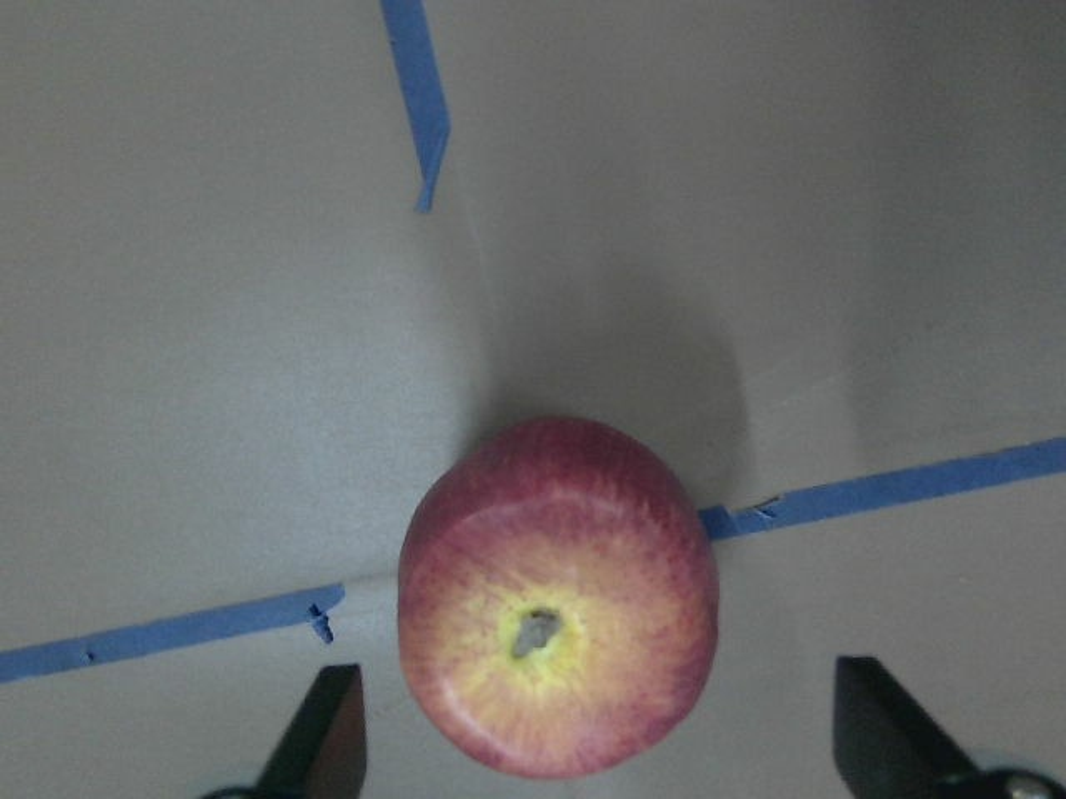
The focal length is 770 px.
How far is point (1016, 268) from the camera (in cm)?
19.4
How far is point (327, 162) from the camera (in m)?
0.195
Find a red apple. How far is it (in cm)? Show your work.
Pixel: (560, 600)
Edges: (398, 598), (718, 598)
Apparent size = 718 − 398 = 320 px
Real size ≈ 6.7 cm
Distance from the camera = focal length × real size / apparent size = 770 × 6.7 / 320 = 16.1 cm
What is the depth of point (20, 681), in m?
0.233
